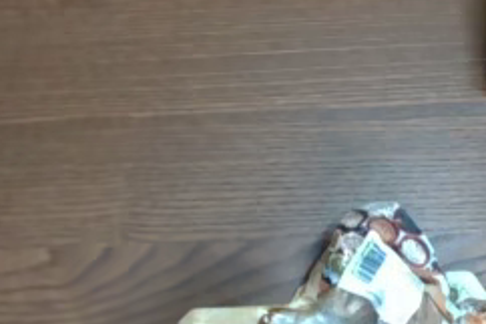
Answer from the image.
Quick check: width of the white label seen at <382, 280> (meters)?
Around 0.031 m across.
